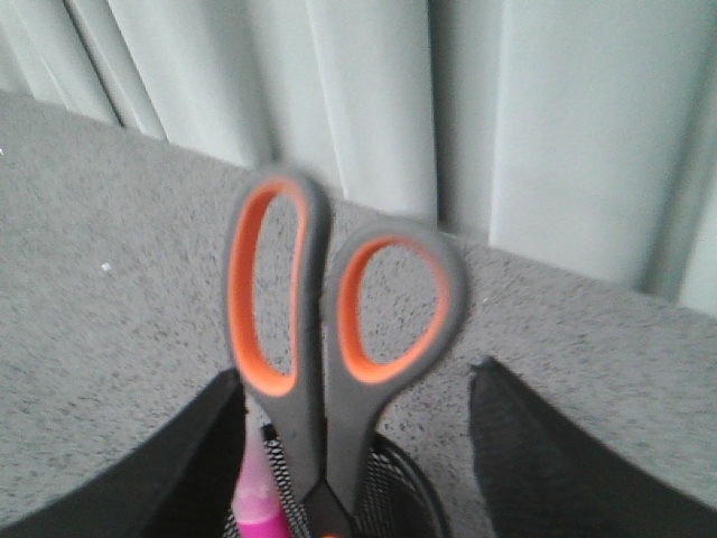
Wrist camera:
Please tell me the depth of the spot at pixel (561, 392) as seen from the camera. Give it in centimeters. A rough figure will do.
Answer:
approximately 28 cm
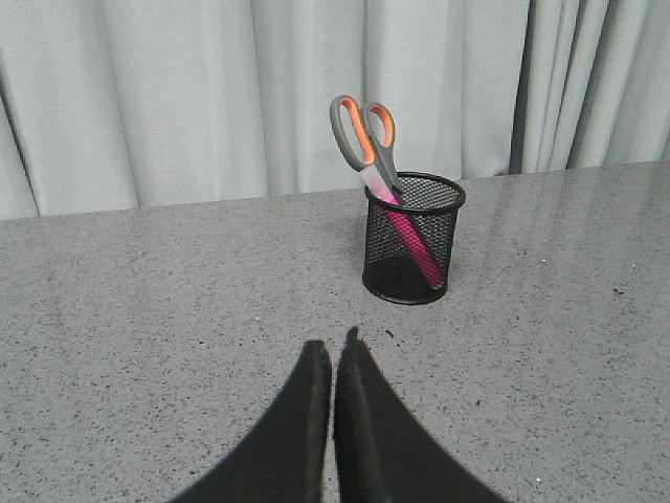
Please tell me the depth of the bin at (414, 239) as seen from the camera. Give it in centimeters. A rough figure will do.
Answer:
approximately 44 cm
